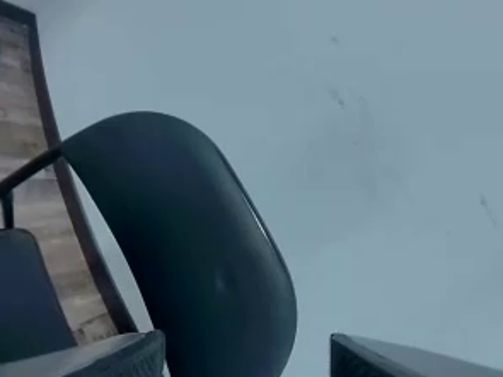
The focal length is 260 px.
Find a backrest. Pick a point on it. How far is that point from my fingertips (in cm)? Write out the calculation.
Where the fingertips would meet: at (224, 335), depth ≈ 10.7 cm
Backrest: at (202, 256), depth ≈ 29.2 cm
Forward = object depth − fingertip depth = 29.2 − 10.7 = 18.5 cm
Right of the fingertips ≈ -3.7 cm
Down from the fingertips ≈ -0.4 cm
Distance = √(forward² + right² + down²) = √(18.5² + (-3.7)² + (-0.4)²) = 18.9 cm
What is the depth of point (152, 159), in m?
0.307
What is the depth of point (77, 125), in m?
0.924
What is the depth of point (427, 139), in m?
0.463
